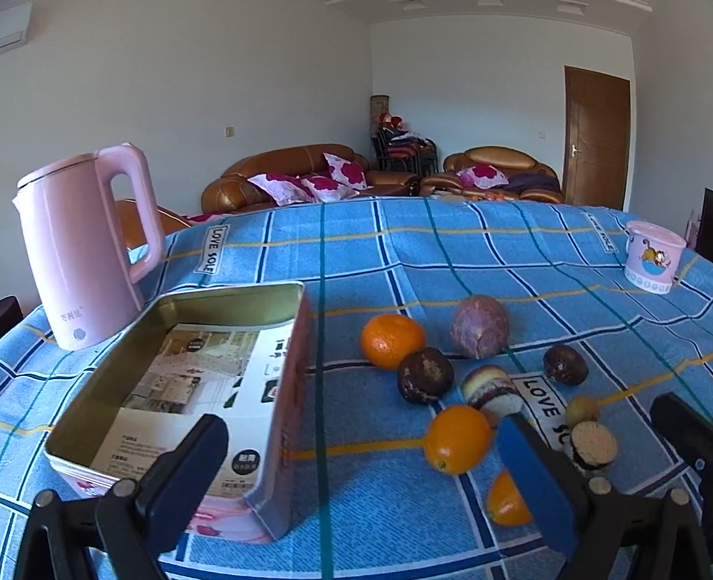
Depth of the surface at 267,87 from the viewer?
Roughly 104.5 inches.
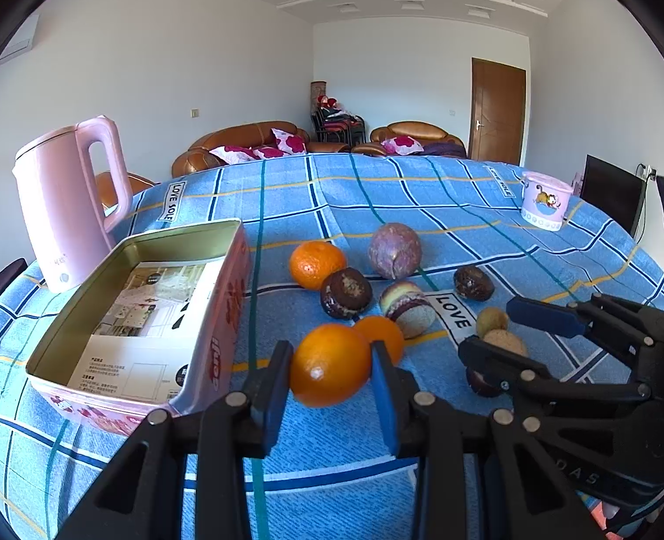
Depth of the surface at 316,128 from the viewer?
Roughly 147.2 inches.
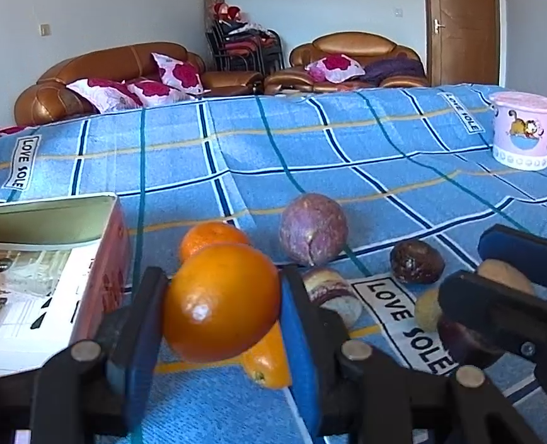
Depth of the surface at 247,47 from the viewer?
Roughly 145.5 inches.
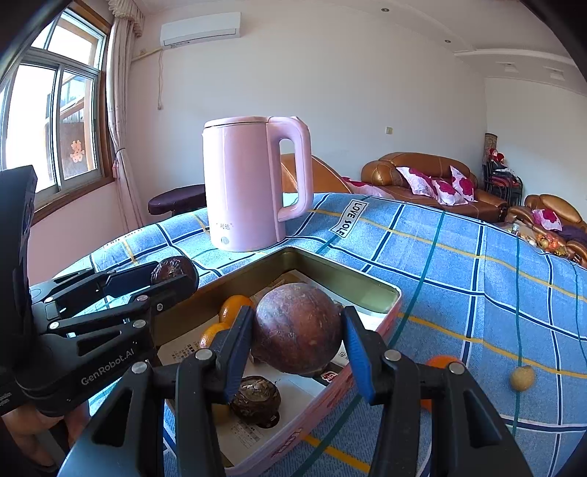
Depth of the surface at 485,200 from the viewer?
Roughly 87.3 inches.
